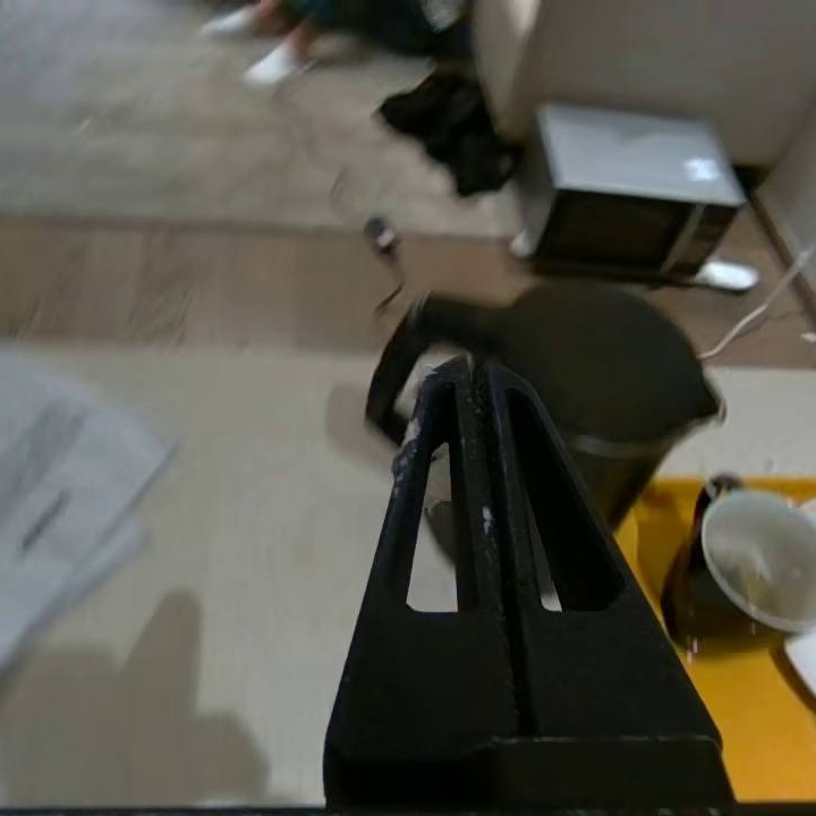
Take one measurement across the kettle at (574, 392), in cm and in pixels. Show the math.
True size ≈ 16.6 cm
Edges: (399, 324), (685, 435)
Apparent size = √((685 − 399)² + (435 − 324)²) = 307 px
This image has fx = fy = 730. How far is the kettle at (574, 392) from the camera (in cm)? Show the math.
Distance = focal length × true size / apparent size = 730 × 16.6 / 307 = 39.5 cm
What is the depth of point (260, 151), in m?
2.087
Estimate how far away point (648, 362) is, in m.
0.394
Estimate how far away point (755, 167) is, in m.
2.103
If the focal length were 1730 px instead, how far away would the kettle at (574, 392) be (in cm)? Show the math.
Distance = focal length × true size / apparent size = 1730 × 16.6 / 307 = 93.5 cm
